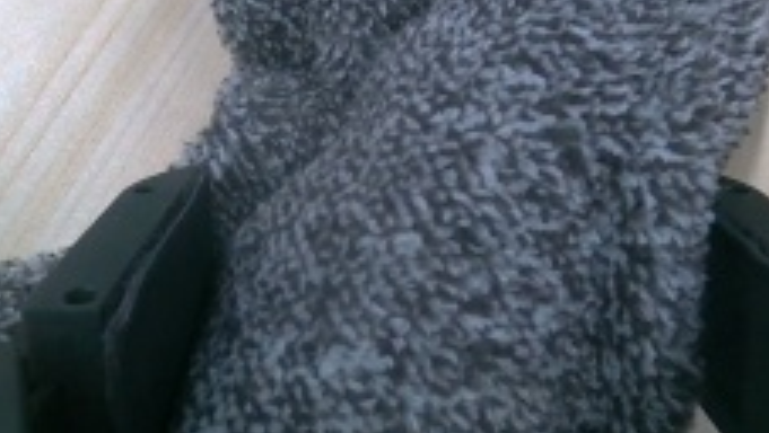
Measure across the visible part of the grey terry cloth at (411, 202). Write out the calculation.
Real size: about 6.5 cm
Opposite edges: (189, 156), (699, 262)
Apparent size = sqrt((699 - 189)^2 + (262 - 156)^2) = 521 px
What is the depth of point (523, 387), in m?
0.07
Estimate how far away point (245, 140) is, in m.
0.10
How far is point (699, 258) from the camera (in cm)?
7.4
